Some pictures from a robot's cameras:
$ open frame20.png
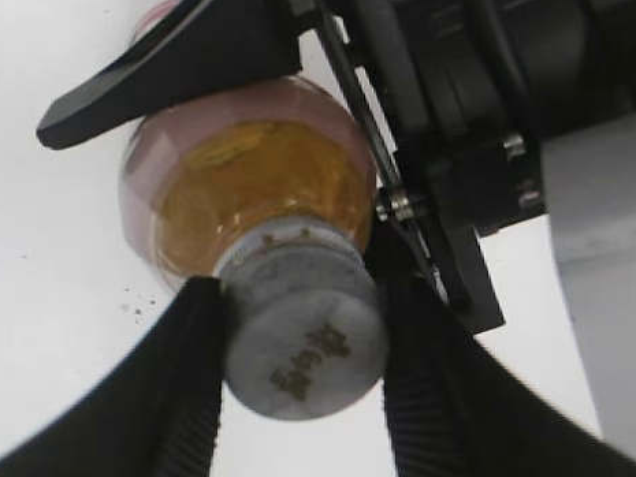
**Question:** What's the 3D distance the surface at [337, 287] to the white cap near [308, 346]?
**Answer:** roughly 0.011 m

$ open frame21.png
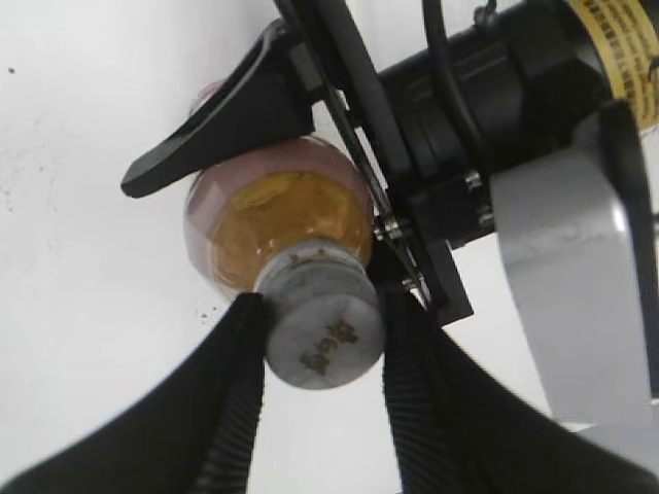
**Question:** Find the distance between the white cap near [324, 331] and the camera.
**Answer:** roughly 0.115 m

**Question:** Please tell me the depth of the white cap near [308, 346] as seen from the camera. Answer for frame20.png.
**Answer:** roughly 0.113 m

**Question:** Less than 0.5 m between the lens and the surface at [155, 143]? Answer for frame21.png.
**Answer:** yes

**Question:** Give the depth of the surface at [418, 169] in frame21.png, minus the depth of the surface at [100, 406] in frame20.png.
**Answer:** 0.071 m

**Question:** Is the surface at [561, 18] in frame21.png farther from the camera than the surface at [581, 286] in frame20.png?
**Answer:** yes

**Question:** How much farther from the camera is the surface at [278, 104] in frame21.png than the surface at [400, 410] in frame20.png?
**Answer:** 0.042 m

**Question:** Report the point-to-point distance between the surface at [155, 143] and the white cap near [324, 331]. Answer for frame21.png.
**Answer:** roughly 0.229 m

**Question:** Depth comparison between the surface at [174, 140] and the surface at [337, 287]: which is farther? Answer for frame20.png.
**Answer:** the surface at [174, 140]

